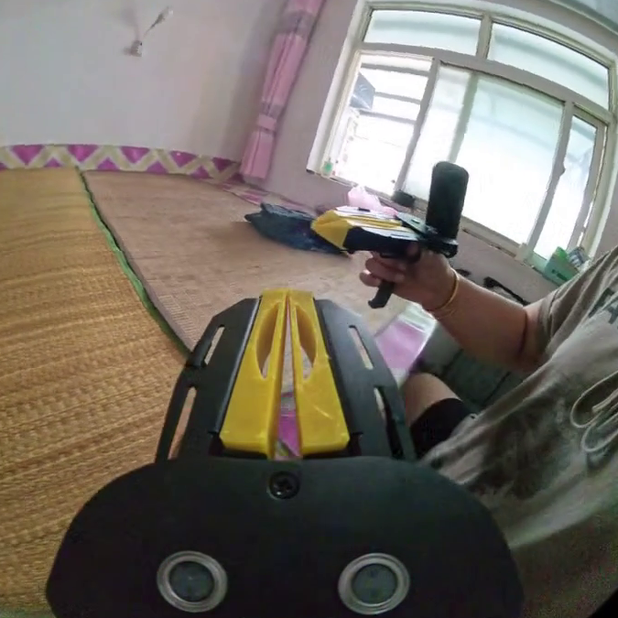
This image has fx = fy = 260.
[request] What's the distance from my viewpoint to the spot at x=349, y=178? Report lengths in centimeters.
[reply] The depth is 298.3cm.
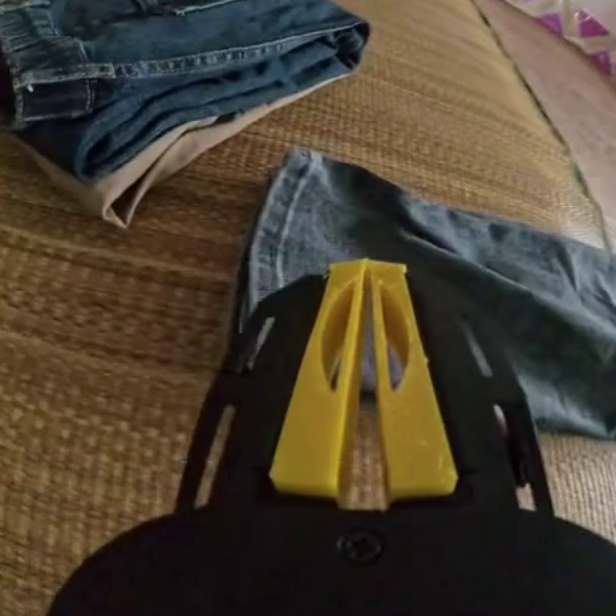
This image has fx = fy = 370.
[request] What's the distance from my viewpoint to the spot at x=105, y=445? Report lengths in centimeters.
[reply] The depth is 29.3cm.
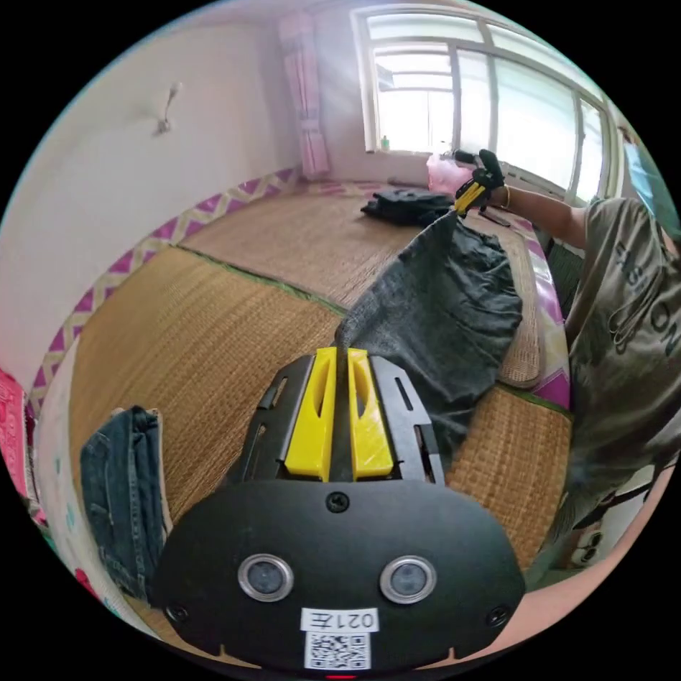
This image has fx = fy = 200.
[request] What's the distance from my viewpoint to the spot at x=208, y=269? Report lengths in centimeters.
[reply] The depth is 104.3cm.
